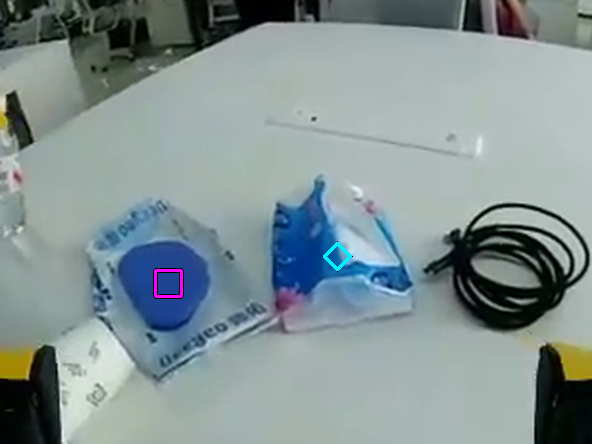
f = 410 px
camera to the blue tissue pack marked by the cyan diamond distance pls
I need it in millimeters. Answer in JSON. {"estimate_mm": 295}
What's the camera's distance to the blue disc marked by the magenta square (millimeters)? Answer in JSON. {"estimate_mm": 353}
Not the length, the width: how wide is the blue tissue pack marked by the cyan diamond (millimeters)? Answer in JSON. {"estimate_mm": 111}
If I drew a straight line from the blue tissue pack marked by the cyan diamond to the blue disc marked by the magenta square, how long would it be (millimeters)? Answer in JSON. {"estimate_mm": 162}
